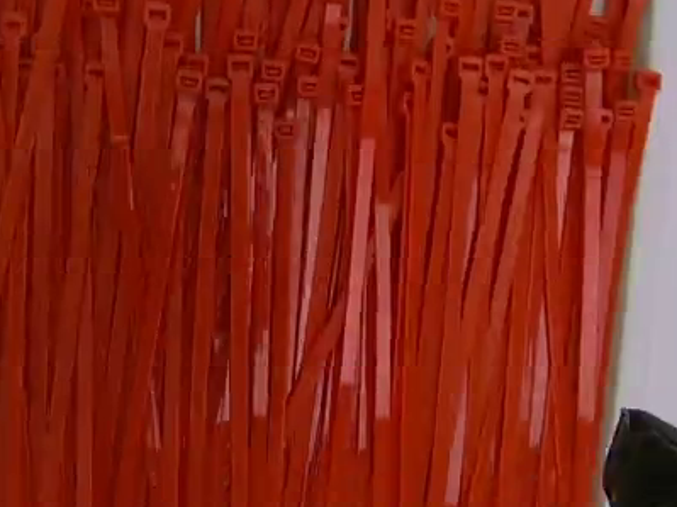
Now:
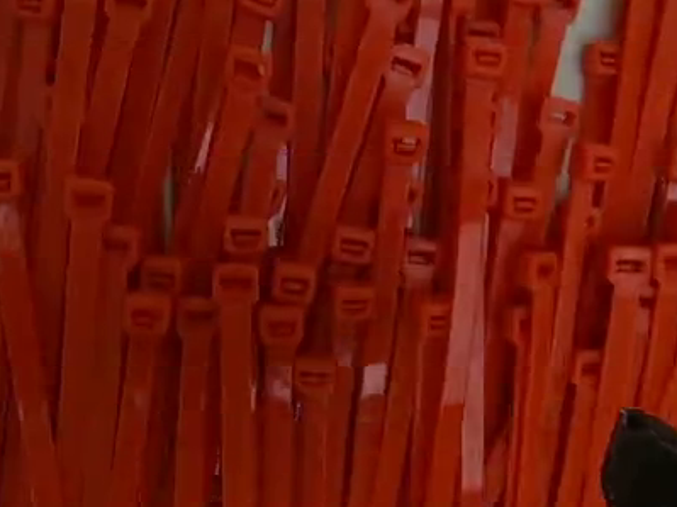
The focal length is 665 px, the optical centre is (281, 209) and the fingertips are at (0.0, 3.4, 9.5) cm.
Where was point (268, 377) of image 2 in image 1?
[258, 124]
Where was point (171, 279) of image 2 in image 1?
[202, 65]
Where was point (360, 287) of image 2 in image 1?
[312, 76]
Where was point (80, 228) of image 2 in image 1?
[152, 30]
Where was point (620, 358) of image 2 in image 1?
[468, 127]
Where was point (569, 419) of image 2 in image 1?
[440, 164]
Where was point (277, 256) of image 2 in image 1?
[263, 57]
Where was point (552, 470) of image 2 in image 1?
[432, 198]
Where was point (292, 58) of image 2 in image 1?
out of view
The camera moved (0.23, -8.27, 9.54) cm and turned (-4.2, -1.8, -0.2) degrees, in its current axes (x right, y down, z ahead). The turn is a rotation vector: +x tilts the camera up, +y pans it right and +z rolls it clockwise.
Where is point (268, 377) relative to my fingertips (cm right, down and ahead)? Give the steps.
Same point in image 1: (258, 124)
Lens distortion: small
With the camera's turn undone = (258, 124) rotated by (4.2, 1.8, 0.2) degrees = (279, 74)
Shift in y = 74 - 377 = -303 px
Pixels from centre = 74 - 209 = -135 px
Depth = (focal length · move down - pixels from centre · move ahead) / shift = (665 · (-8.27) - (-135) · 9.54) / (-303) = (-5499.55 - (-1287.9)) / (-303) = -4211.65 / (-303) = 13.9 cm
Right of the camera = (x - centre x) · depth / focal length = (268 - 281) · 13.9 / 665 = -0.3 cm
Down from the camera = (y - centre y) · depth / focal length = (377 - 209) · 13.9 / 665 = 3.5 cm
Offset = (right, down, depth) - fingertips = (-0.3, 3.5, 13.9) - (0.0, 3.4, 9.5) = (-0.3, 0.1, 4.4) cm
Between the fingers? no
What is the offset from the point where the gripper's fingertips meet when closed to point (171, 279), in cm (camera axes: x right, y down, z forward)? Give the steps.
Same point in image 1: (202, 65)
Lens distortion: small
With the camera's turn undone = (202, 65) rotated by (4.2, 1.8, 0.2) degrees = (222, 13)
Shift in y = 13 - 279 = -266 px
Pixels from centre = 13 - 209 = -196 px
Depth = (focal length · move down - pixels from centre · move ahead) / shift = (665 · (-8.27) - (-196) · 9.54) / (-266) = (-5499.55 - (-1869.84)) / (-266) = -3629.71 / (-266) = 13.6 cm
Right of the camera = (x - centre x) · depth / focal length = (171 - 281) · 13.6 / 665 = -2.2 cm
Down from the camera = (y - centre y) · depth / focal length = (279 - 209) · 13.6 / 665 = 1.4 cm
Offset = (right, down, depth) - fingertips = (-2.2, 1.4, 13.6) - (0.0, 3.4, 9.5) = (-2.2, -2.0, 4.1) cm
Between the fingers? no
